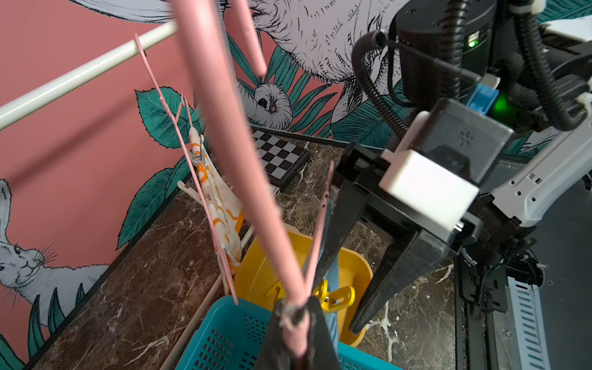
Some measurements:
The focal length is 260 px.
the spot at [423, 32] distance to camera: 153 millimeters.
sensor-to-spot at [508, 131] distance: 102 millimeters.
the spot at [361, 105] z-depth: 757 millimeters.
